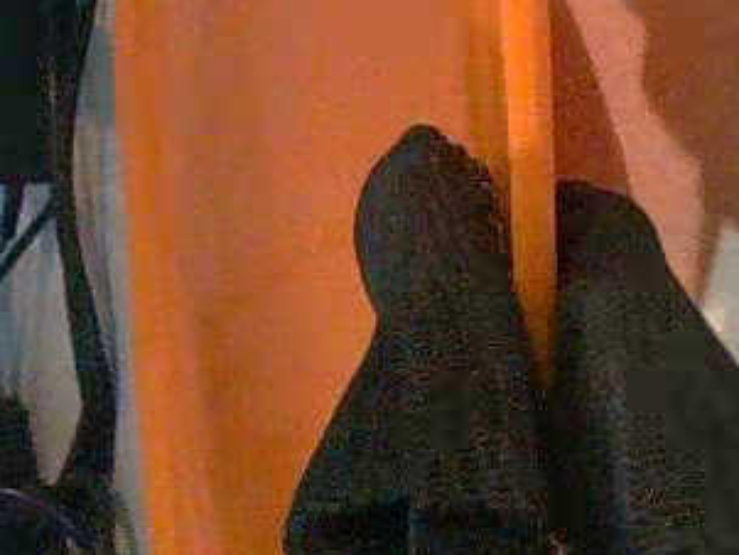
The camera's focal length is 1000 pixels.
### What depth does the camera see the surface at (45,42) at? Tell me briefly.
About 386 mm from the camera.

### What depth does the camera see the surface at (681,489) at? Tell me briefly.
About 62 mm from the camera.

### What depth does the camera see the surface at (55,143) at? Tell me briefly.
About 369 mm from the camera.

